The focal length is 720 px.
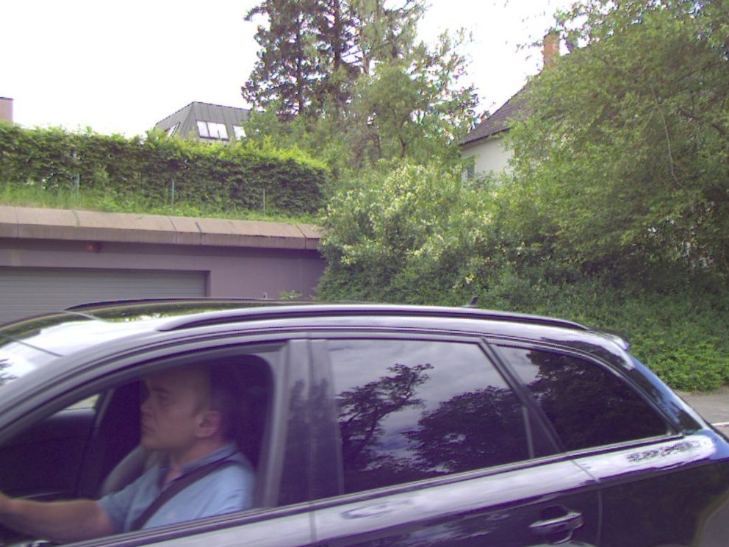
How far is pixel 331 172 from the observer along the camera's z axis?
2269cm

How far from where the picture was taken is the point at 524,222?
15.4 meters

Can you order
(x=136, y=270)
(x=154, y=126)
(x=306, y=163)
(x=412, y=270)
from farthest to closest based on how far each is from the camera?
1. (x=306, y=163)
2. (x=154, y=126)
3. (x=136, y=270)
4. (x=412, y=270)

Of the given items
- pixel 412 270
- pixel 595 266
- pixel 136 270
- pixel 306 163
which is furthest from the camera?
pixel 306 163

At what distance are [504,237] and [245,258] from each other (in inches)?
265

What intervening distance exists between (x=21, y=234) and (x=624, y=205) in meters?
12.3

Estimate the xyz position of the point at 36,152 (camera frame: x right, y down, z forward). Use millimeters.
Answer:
(-7824, -2777, 16724)

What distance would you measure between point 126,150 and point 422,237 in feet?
27.3

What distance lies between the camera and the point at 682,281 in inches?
557

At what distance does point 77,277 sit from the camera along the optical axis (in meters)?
16.2

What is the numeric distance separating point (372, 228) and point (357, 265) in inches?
36.2

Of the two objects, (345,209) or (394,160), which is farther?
(394,160)

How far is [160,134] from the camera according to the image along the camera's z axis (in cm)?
1852

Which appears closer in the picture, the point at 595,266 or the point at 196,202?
the point at 595,266

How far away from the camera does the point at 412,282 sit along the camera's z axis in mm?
15012

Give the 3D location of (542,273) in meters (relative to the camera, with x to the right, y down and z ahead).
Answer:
(3.33, 0.00, 13.97)

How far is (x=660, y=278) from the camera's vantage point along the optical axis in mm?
13901

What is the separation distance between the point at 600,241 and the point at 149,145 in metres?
11.2

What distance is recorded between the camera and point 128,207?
1688 cm

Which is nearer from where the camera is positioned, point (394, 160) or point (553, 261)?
point (553, 261)

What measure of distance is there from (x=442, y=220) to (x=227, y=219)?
17.5 feet

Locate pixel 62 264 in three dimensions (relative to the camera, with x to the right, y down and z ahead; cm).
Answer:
(-693, -20, 1605)

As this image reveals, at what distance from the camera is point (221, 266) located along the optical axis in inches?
706
